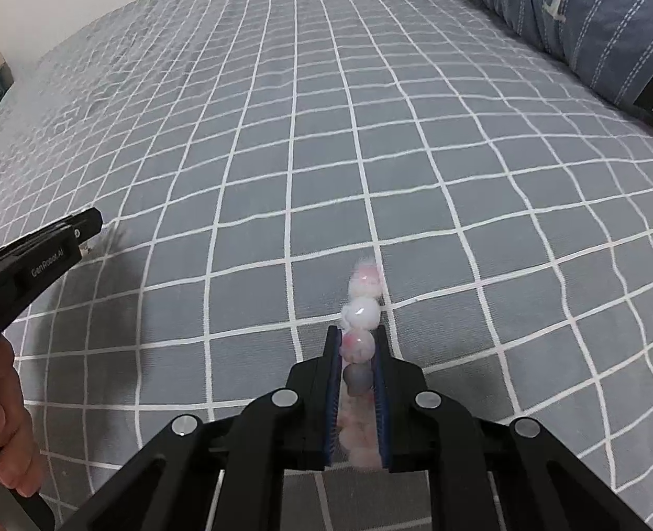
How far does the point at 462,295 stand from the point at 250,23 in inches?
21.24

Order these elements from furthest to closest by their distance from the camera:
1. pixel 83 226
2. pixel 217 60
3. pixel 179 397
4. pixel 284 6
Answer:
1. pixel 284 6
2. pixel 217 60
3. pixel 83 226
4. pixel 179 397

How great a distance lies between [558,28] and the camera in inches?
9.19

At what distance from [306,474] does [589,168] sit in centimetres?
27.2

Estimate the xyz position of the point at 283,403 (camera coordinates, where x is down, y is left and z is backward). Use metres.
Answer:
(0.033, 0.011, -0.073)

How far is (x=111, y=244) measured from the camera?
20.9 cm

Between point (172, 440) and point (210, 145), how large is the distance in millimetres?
248

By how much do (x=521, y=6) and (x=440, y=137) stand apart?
311mm

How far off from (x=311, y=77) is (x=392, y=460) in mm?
332

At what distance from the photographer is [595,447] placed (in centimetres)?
10.1

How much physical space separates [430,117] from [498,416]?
0.219 m

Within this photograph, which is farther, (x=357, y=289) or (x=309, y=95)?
(x=309, y=95)

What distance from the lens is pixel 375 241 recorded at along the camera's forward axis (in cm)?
17.7

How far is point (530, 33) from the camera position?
29.7 cm

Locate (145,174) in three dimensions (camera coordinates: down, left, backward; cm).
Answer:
(-7.8, 16.3, -24.7)

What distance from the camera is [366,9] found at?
396 millimetres

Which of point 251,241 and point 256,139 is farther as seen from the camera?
point 256,139

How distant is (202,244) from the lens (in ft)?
0.640

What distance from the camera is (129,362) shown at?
16.1 centimetres

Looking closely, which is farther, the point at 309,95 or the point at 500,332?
the point at 309,95

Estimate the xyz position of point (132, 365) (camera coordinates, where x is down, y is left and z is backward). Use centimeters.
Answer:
(5.9, 11.6, -16.0)

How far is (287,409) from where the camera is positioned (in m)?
0.071

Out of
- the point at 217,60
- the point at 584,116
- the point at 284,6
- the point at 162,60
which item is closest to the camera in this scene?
the point at 584,116
